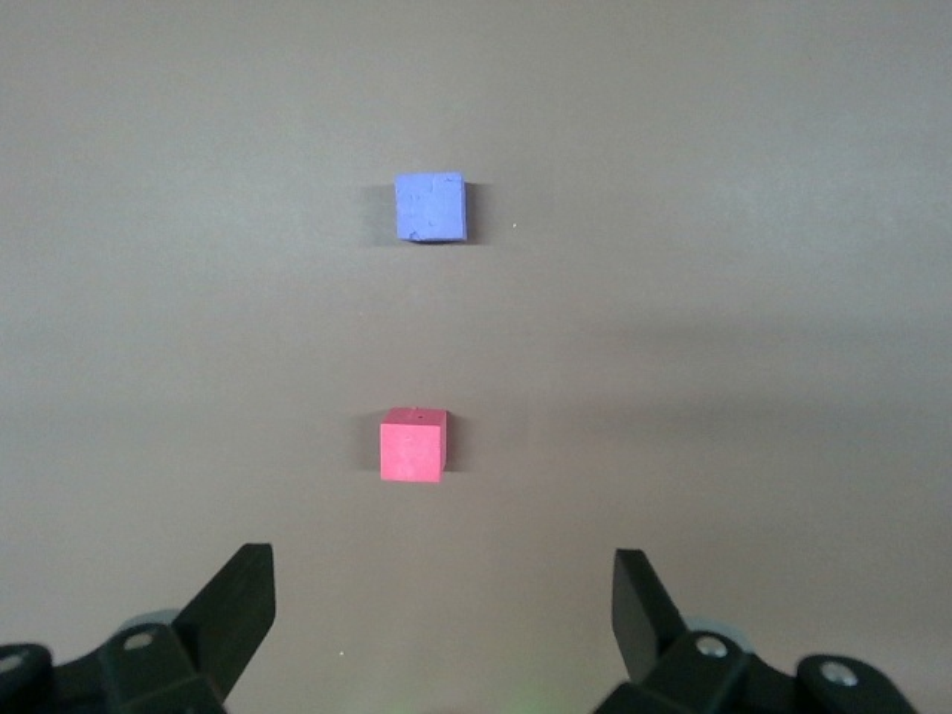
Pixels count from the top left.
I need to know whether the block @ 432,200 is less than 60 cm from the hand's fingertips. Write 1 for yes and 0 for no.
1
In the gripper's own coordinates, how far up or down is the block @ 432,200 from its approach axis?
17.9 cm up
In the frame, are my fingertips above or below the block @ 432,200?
below
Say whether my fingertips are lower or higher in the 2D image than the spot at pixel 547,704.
higher
